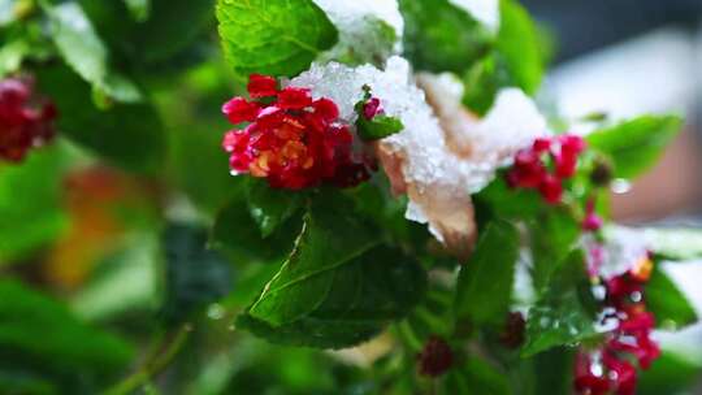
From where this photo was taken, how far away is the green leaf at x=345, y=302?
Answer: 13 inches.
